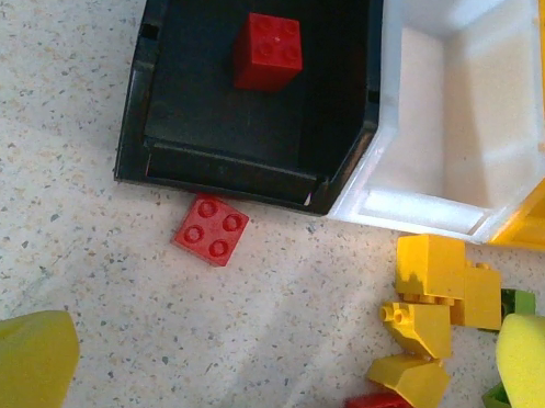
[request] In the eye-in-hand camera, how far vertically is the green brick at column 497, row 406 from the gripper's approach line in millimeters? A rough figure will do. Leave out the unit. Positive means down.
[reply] 201
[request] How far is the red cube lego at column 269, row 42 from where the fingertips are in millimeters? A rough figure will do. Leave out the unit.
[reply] 190
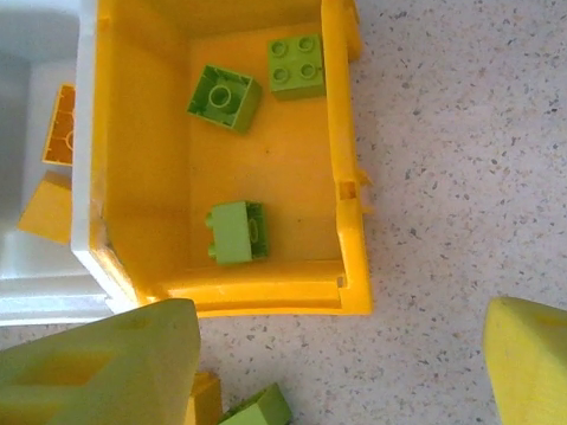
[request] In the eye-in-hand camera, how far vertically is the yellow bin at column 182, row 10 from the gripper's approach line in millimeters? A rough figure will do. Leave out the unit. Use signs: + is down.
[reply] -29
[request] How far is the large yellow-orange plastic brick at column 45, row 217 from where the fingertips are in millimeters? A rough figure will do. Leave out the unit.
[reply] 244
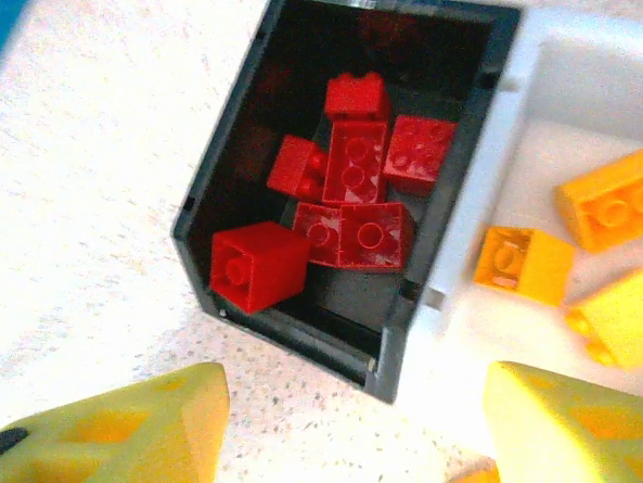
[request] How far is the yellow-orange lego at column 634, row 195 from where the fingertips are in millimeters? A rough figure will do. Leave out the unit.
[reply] 165
